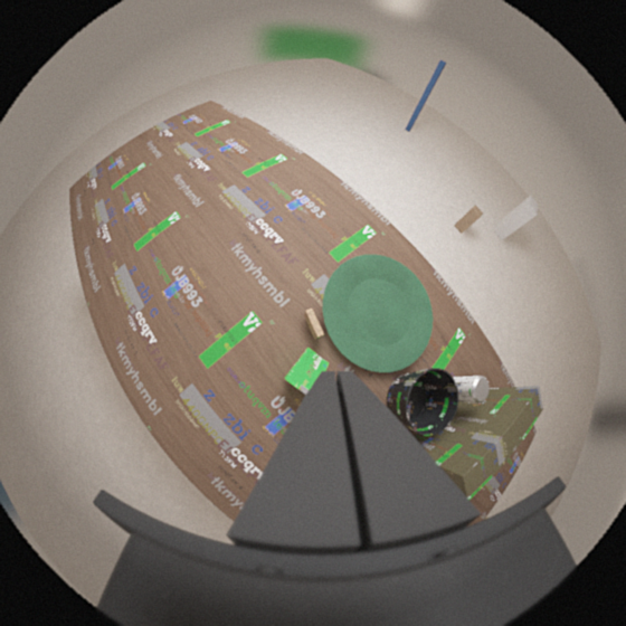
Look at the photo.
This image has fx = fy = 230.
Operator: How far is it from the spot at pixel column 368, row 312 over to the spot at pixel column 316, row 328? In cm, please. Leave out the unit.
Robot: 13
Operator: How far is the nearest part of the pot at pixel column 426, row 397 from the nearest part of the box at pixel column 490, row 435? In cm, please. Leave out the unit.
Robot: 3
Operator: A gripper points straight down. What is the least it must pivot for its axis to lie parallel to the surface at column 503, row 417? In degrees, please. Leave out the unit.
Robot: 0
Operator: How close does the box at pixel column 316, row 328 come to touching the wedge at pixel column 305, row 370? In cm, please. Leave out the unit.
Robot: 2
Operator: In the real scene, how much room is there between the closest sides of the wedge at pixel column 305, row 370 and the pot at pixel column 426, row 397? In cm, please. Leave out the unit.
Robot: 14
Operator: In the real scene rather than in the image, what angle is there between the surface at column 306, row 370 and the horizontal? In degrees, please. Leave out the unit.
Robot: 53
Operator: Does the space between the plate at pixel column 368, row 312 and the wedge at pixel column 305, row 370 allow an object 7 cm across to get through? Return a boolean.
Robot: False
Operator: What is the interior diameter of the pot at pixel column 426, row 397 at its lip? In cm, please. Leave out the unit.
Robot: 12
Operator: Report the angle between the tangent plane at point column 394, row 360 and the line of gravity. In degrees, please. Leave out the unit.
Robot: 78
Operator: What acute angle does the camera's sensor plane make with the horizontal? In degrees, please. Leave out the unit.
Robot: 17
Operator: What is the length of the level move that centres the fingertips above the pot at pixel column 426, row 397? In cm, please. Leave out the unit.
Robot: 25
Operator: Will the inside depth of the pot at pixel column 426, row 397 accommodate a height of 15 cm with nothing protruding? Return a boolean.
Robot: False
